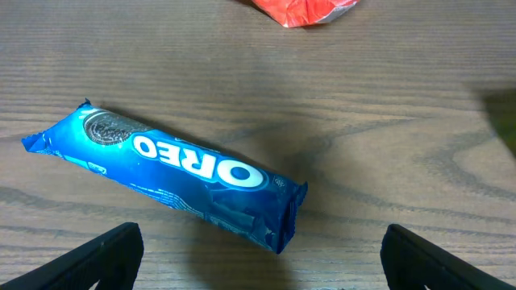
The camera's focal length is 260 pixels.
Q1. When the Oreo packet at (194,178) is spotted after the red packet at (296,13) during a straight side-to-side glance across the photo, toward which side, right or left, is the glance moving?
A1. Left

Q2. Which way do you tap the red packet at (296,13), left or right in this view, to close the gap between it and the Oreo packet at (194,178)?
A2. Left

Q3. Scanning the photo bottom row first and moving up, which gets encountered earlier, the red packet at (296,13) or the Oreo packet at (194,178)?
A3. The Oreo packet

Q4. If you scatter-plot the objects' pixel coordinates on matplotlib's default y-up axes without inverting them, which of the Oreo packet at (194,178) or the red packet at (296,13) is plotted higher?
A4. The Oreo packet

